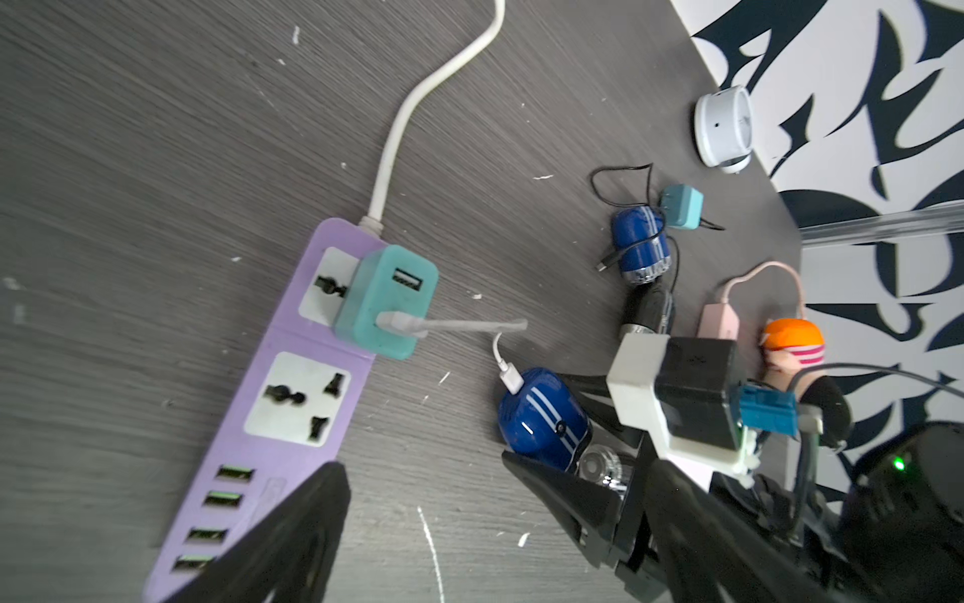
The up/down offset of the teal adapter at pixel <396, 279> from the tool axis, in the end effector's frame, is 3.2cm up.
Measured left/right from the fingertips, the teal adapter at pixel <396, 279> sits 3.7cm left.
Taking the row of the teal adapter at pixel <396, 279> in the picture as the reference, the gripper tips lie below it.
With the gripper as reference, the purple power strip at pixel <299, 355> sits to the left.
